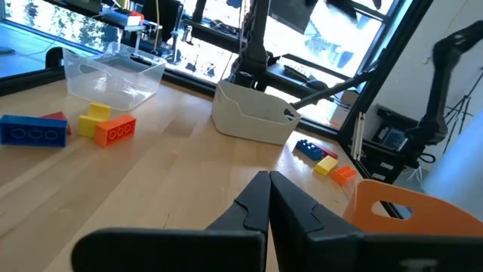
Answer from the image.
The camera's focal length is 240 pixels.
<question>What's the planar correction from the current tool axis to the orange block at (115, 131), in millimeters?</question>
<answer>213 millimeters left, 64 millimeters down</answer>
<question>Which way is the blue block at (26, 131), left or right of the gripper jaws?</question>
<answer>left</answer>
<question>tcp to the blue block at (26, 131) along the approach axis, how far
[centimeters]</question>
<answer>20.0 centimeters</answer>
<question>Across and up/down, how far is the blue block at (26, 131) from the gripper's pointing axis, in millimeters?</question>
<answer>294 millimeters left, 43 millimeters down</answer>
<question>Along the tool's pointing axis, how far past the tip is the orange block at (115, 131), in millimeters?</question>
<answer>264 millimeters</answer>
